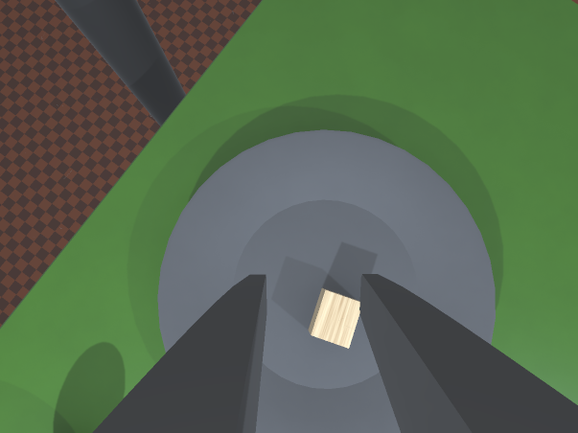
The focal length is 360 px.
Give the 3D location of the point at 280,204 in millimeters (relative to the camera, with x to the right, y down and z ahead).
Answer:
(-7, -10, 303)

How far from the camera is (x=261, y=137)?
12.39 inches

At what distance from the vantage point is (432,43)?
333 mm

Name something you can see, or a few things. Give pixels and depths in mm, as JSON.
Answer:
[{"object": "plate", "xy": [314, 243], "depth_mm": 301}, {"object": "block", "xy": [335, 318], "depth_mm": 274}]

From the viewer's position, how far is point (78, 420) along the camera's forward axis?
11.01 inches

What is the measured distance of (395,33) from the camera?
0.33 metres

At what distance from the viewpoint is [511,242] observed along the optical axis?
12.34 inches

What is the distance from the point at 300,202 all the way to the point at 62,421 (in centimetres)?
25.9

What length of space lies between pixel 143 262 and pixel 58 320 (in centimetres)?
8.1

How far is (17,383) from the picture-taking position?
0.28m

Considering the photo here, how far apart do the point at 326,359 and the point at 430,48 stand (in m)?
0.29

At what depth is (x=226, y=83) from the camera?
1.048ft

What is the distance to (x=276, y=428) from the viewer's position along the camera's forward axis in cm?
27.3

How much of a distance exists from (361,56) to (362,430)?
0.32 meters

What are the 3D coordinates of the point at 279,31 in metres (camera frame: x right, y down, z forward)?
(-0.009, -0.170, 0.328)
